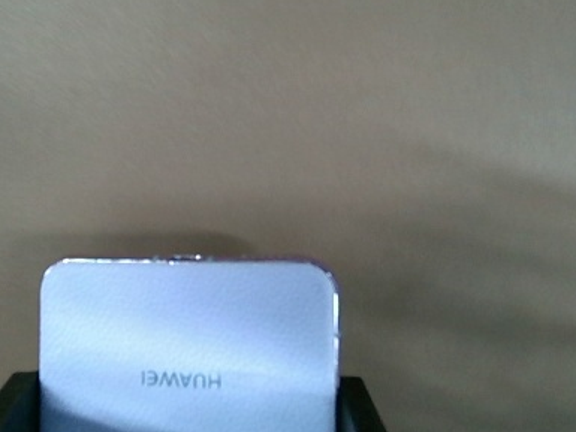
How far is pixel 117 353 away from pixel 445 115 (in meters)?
0.117

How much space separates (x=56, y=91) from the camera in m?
0.165

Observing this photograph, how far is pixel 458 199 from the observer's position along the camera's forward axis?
0.602 feet

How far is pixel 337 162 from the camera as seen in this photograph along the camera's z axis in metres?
0.178

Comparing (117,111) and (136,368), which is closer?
(136,368)

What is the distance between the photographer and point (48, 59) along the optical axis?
164 mm

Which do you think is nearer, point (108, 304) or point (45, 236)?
point (108, 304)

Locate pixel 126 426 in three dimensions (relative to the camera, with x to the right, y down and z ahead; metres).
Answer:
(-0.038, 0.050, 0.136)

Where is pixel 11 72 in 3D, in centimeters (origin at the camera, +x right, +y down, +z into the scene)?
(-8.2, -4.3, 16.3)

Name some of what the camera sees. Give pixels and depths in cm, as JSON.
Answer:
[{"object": "phone", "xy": [186, 387], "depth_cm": 13.7}]

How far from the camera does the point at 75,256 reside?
17.3cm

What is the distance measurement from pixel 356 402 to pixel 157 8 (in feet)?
0.396

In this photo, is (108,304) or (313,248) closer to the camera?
(108,304)

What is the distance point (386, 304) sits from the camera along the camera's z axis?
7.34 inches

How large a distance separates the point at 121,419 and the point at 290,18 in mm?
119

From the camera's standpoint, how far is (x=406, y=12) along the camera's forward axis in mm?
173

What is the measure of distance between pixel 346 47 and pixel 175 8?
2.04 inches

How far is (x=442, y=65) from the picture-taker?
17.7 centimetres
